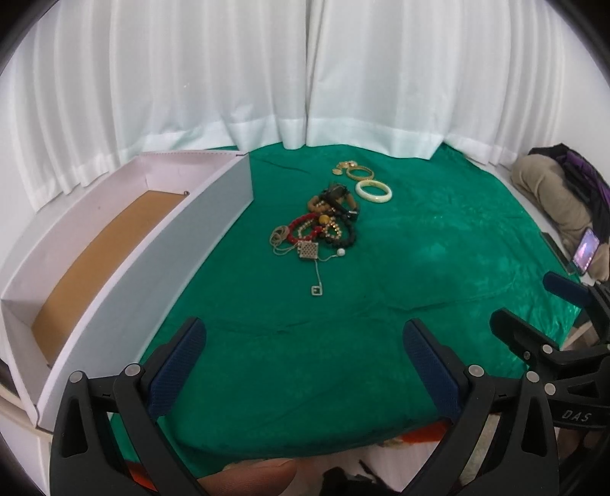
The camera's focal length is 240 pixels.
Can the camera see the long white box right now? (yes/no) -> yes
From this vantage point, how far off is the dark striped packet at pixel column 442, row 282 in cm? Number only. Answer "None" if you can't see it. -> None
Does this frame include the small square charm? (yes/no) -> yes
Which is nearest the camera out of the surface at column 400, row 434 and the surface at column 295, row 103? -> surface at column 400, row 434
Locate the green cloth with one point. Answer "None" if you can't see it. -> column 419, row 267
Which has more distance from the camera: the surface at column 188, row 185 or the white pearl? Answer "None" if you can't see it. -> surface at column 188, row 185
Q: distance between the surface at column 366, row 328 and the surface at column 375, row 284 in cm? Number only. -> 7.0
